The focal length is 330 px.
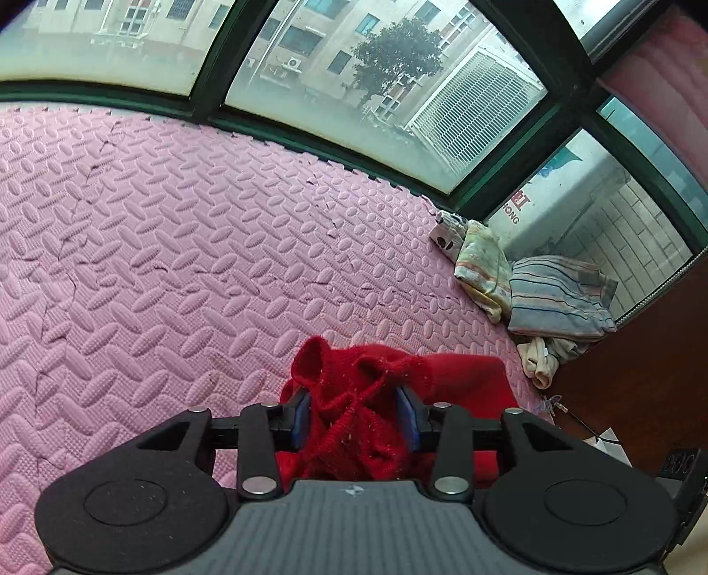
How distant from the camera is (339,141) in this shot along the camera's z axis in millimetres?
555

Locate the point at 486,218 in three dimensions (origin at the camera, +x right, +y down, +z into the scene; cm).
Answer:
(33.2, -23.8, 77.1)

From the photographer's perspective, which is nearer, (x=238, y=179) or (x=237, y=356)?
(x=237, y=356)

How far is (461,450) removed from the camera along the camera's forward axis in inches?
2.91

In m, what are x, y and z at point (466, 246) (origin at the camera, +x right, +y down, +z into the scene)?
(0.185, -0.110, 0.525)

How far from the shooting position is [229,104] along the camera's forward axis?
42.4cm

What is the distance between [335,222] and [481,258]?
0.257 meters

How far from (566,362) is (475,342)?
0.187 meters

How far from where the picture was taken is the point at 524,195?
2.853ft

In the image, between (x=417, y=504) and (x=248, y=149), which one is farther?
(x=248, y=149)

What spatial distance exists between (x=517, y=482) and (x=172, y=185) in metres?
0.367

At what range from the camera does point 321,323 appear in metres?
0.302

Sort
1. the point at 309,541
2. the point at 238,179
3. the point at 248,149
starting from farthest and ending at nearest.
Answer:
the point at 248,149, the point at 238,179, the point at 309,541

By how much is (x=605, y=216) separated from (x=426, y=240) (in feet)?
2.970

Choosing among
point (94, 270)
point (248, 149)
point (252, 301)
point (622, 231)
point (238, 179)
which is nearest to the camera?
point (94, 270)

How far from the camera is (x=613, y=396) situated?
372mm

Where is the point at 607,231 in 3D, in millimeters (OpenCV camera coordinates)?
(919, -291, 916)

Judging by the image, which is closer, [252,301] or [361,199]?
[252,301]

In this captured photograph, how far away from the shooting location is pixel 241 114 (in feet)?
1.435

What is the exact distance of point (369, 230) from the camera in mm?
453

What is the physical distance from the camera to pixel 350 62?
422 millimetres

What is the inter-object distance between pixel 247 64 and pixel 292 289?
0.376 meters

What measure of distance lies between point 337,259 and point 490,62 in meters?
0.503
